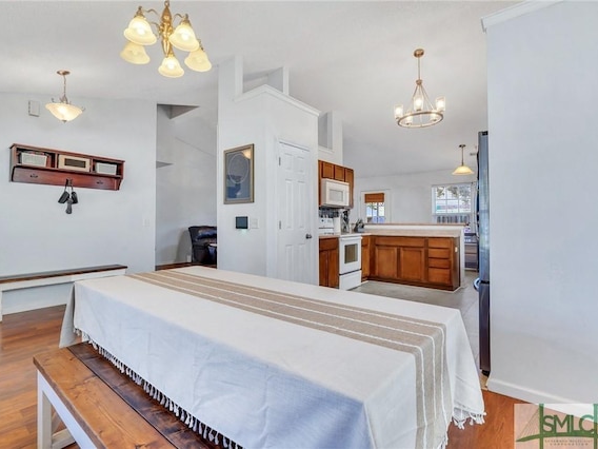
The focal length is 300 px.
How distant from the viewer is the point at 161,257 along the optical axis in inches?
253

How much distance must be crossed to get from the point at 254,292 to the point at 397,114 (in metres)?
3.50

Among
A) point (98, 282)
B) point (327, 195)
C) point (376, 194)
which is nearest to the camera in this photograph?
point (98, 282)

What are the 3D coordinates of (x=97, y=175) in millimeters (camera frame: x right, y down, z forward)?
(-2624, -636, 3774)

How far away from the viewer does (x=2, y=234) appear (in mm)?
3160

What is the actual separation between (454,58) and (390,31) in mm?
1075

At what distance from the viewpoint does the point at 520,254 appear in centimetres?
186

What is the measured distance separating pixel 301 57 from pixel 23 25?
2.42 m

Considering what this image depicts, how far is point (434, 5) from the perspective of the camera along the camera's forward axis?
2.62 meters

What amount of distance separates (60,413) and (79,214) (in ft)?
11.0

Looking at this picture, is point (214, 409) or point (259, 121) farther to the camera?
point (259, 121)

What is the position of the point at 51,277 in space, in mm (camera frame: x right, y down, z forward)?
(-2799, 600, 3250)

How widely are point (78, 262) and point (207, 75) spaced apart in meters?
2.86

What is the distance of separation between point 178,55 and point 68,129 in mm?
1888

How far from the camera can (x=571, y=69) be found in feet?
5.67

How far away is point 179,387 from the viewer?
87 centimetres

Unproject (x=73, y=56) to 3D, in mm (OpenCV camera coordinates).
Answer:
(-2037, -1512, 2606)

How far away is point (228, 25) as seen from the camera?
8.54 ft

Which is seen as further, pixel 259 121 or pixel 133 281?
pixel 259 121

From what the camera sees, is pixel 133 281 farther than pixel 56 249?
No

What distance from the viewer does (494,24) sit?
194 centimetres

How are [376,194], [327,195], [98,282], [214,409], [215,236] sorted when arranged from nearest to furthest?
[214,409]
[98,282]
[327,195]
[215,236]
[376,194]

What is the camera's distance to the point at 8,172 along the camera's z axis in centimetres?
320
